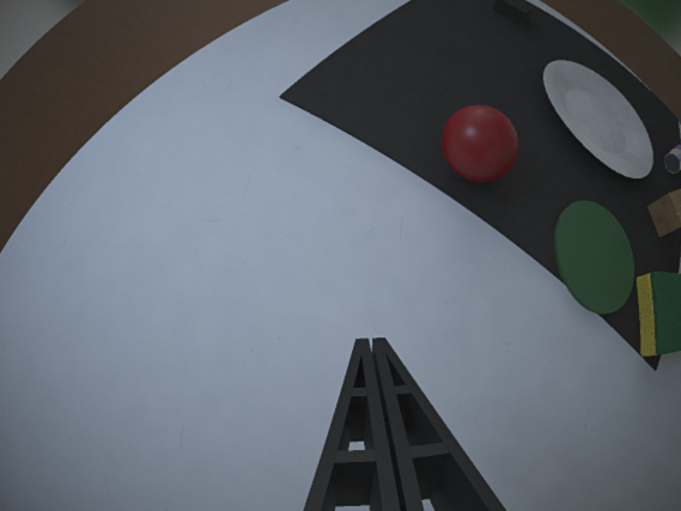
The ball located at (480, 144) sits 179 millimeters from the camera.
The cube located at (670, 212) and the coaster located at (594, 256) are 127 millimeters apart.
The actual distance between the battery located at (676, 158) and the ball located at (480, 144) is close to 323 millimeters.
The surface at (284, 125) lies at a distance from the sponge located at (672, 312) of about 381 millimeters.
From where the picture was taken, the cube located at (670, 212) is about 189 millimeters away.
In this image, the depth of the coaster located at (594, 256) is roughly 203 millimeters.
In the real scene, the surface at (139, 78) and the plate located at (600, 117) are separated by 1914 millimeters, point to point.
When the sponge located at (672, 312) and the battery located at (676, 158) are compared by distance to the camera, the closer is the sponge.
